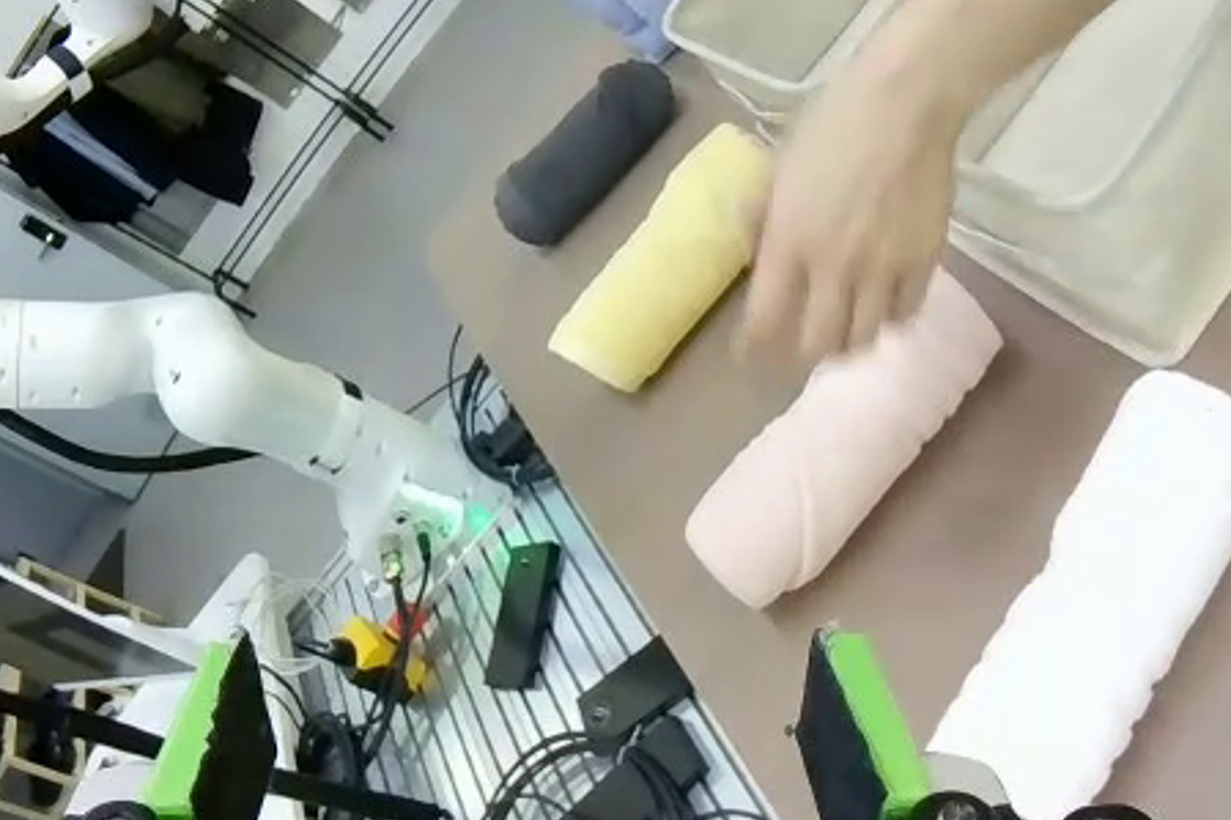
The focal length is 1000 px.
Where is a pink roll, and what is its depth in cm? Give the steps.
Pixel: (799, 489)
Opposite edges: (720, 583), (968, 293)
Span in pixels = √((968 − 720)² + (583 − 293)²) = 382 px
Physical span ≈ 21.7 cm
Depth = focal length × physical span / span in pixels = 1000 × 21.7 / 382 = 56.8 cm
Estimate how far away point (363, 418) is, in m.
1.067
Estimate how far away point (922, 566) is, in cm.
52.6
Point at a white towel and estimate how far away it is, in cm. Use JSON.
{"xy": [1158, 514], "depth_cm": 36.7}
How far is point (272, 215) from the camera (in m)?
4.457
